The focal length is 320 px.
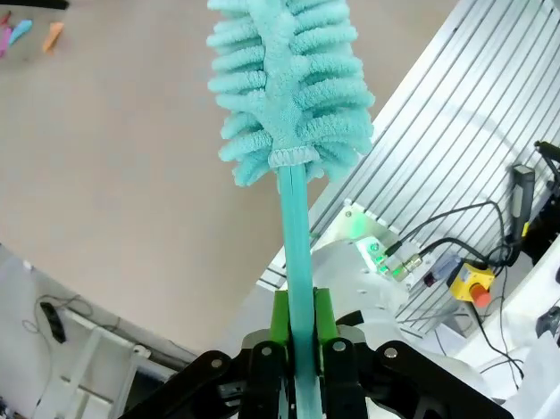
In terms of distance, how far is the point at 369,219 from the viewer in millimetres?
559

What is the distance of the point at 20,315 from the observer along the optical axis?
5.451 feet

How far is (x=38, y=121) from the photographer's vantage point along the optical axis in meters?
0.334

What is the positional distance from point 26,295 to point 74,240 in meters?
1.842

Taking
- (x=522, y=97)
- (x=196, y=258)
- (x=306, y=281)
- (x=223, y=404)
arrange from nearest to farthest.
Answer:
1. (x=223, y=404)
2. (x=306, y=281)
3. (x=196, y=258)
4. (x=522, y=97)

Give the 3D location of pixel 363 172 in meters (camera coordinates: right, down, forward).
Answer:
(0.142, -0.063, 0.534)

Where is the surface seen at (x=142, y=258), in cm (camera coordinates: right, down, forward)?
(-19.7, 7.0, 43.2)

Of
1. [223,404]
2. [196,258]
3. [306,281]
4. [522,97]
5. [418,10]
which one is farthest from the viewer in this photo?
[522,97]

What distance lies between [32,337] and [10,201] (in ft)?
7.152

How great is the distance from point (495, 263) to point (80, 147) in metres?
0.804

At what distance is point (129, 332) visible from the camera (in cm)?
165.6

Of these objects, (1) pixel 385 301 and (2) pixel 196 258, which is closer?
(2) pixel 196 258

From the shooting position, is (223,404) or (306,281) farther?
(306,281)

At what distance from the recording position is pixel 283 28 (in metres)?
0.100

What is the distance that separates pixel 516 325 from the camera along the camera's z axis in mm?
538

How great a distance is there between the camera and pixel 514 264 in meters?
0.614

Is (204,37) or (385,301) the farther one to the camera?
(385,301)

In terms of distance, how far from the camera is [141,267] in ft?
1.439

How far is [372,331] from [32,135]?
532 millimetres

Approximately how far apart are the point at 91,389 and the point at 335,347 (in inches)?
107.37

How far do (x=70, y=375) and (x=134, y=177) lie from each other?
8.205 feet

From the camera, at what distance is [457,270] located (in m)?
0.614

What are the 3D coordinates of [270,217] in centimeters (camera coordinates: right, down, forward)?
(-1.2, 1.0, 40.8)
